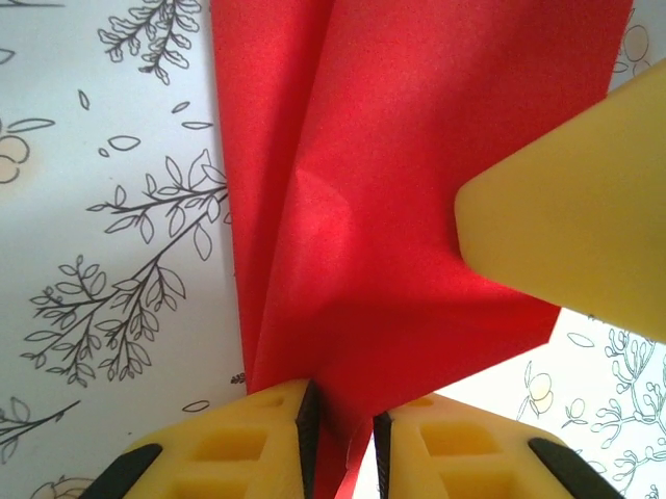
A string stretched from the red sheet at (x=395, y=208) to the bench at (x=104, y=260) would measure 59 millimetres.
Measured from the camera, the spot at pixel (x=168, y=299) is 82 millimetres away.
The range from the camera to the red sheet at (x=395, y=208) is 85 millimetres.
